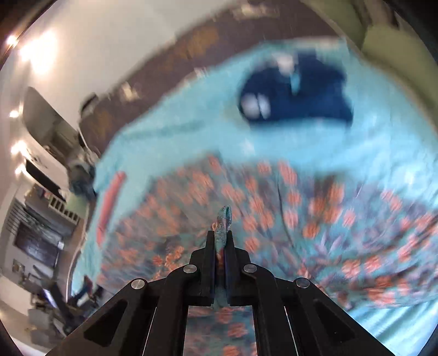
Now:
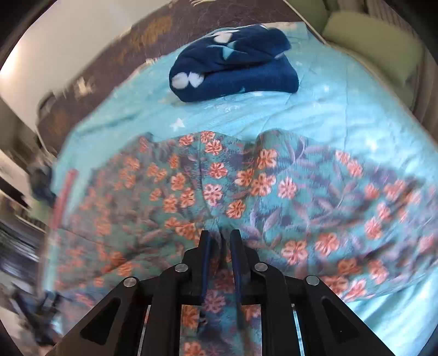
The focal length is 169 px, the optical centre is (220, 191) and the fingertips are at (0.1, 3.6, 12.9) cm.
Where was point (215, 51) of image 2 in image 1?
[282, 81]
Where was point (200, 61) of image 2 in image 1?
[268, 88]
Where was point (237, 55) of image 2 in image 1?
[303, 86]
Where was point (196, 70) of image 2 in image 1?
[264, 96]
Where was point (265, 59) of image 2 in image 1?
[326, 91]
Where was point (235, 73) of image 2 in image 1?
[298, 100]
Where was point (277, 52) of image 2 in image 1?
[337, 86]
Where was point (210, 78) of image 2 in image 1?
[275, 103]
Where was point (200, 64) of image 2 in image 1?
[267, 91]
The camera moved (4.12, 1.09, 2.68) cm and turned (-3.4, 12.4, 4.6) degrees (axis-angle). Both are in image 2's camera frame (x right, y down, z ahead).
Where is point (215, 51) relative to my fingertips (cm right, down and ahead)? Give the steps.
Same point in image 1: (282, 81)
Lens distortion: too large to triangulate
Depth: about 17.3 cm
Right of the camera: about -0.8 cm
Down from the camera: about -19.3 cm
Offset = (right, down, depth) - fingertips = (-0.8, -19.3, 17.3) - (0.1, 3.6, 12.9) = (-0.9, -22.9, 4.4) cm
Would closing now pinch that exact spot? no
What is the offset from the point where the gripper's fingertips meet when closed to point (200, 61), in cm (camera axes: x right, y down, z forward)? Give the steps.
Same point in image 1: (268, 88)
Lens distortion: too large to triangulate
Depth: about 18.6 cm
Right of the camera: about -2.8 cm
Down from the camera: about -18.5 cm
Offset = (right, down, depth) - fingertips = (-2.8, -18.5, 18.6) - (0.1, 3.6, 12.9) = (-2.9, -22.1, 5.7) cm
Would closing now pinch that exact spot? no
